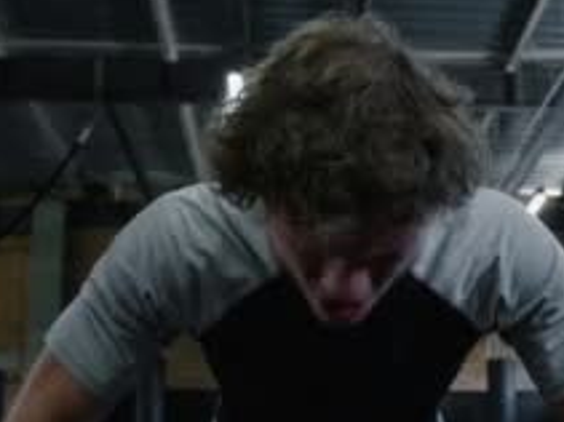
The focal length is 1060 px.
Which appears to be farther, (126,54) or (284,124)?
(126,54)

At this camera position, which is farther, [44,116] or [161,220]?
[44,116]

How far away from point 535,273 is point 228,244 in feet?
1.22

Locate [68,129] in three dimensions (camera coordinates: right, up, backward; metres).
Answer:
(-1.81, 0.68, -9.35)

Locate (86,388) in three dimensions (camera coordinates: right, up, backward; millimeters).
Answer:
(-213, -196, -1169)

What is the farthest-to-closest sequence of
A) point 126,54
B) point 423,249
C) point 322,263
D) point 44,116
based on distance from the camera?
point 44,116, point 126,54, point 423,249, point 322,263

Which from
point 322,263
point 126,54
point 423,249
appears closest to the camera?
point 322,263

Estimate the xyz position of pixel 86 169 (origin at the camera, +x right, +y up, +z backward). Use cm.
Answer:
(-184, 38, -1036)

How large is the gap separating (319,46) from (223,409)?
0.69 metres

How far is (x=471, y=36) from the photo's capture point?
6.97 metres

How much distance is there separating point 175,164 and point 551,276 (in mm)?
8732

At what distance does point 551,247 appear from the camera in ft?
4.22

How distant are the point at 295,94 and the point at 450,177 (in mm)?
186

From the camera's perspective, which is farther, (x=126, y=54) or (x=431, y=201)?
(x=126, y=54)

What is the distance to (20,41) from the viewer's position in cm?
739

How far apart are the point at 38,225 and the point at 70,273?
1.85 ft

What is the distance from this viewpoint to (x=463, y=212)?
4.24ft

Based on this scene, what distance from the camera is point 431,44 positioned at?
23.3 ft

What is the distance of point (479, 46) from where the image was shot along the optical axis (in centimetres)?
713

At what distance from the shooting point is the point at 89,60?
286 inches

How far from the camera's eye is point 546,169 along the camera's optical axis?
9.50 metres

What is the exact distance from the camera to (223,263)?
1.27m

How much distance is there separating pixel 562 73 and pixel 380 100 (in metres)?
6.21
